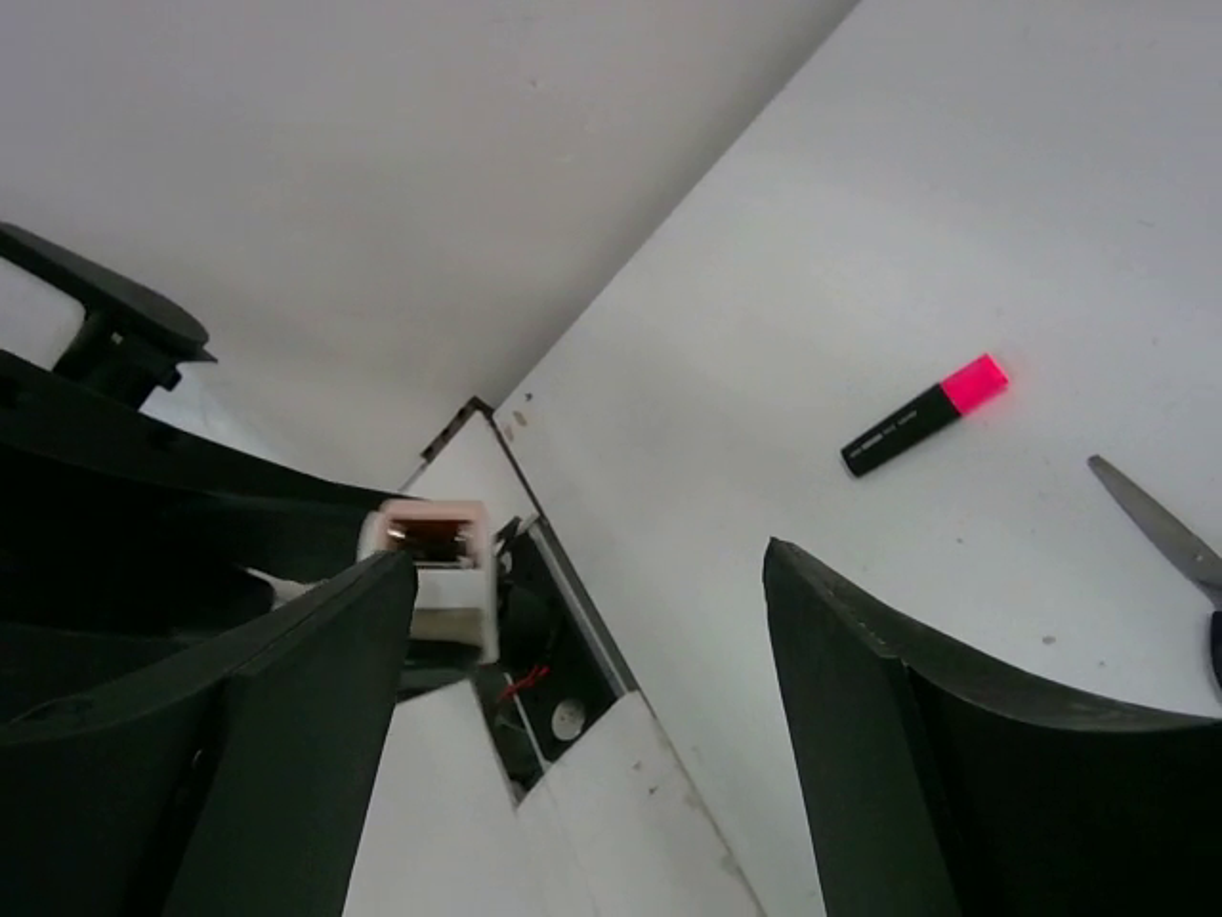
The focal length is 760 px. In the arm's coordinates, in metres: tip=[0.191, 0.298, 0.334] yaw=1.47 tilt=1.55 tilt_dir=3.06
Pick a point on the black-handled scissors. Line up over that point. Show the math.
Black-handled scissors: pixel (1190, 554)
Spot straight below the gripper: (1026, 834)
Gap right in the picture ≈ 0.108 m
Gap up in the picture ≈ 0.102 m
Picture right, in the arm's axes = (cos(yaw), sin(yaw)) = (cos(1.47), sin(1.47)) = (0.101, 0.995)
Picture up, in the arm's axes = (-sin(yaw), cos(yaw)) = (-0.995, 0.101)
Move = gap right × picture right + gap up × picture up = 0.108 × (0.101, 0.995) + 0.102 × (-0.995, 0.101) = (-0.091, 0.118) m
New position = tip + move = (0.191, 0.298) + (-0.091, 0.118) = (0.100, 0.416) m
Distance to move = √((-0.091)² + 0.118²) = 0.149 m
Lined up before moving (within 0.02 m)? 0.149 ≥ 0.02, so no
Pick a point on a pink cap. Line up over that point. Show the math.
Pink cap: pixel (982, 381)
Spot straight below the gripper: (1026, 834)
Gap right in the picture ≈ 0.058 m (as if seen from straight overhead; perspective puts the point's pixel left of the landing spot)
Gap up in the picture ≈ 0.232 m
Picture right, in the arm's axes = (cos(yaw), sin(yaw)) = (cos(1.47), sin(1.47)) = (0.101, 0.995)
Picture up, in the arm's axes = (-sin(yaw), cos(yaw)) = (-0.995, 0.101)
Move = gap right × picture right + gap up × picture up = 0.058 × (0.101, 0.995) + 0.232 × (-0.995, 0.101) = (-0.225, 0.081) m
New position = tip + move = (0.191, 0.298) + (-0.225, 0.081) = (-0.034, 0.379) m
Distance to move = √((-0.225)² + 0.081²) = 0.239 m
Lined up before moving (within 0.02 m)? 0.239 ≥ 0.02, so no
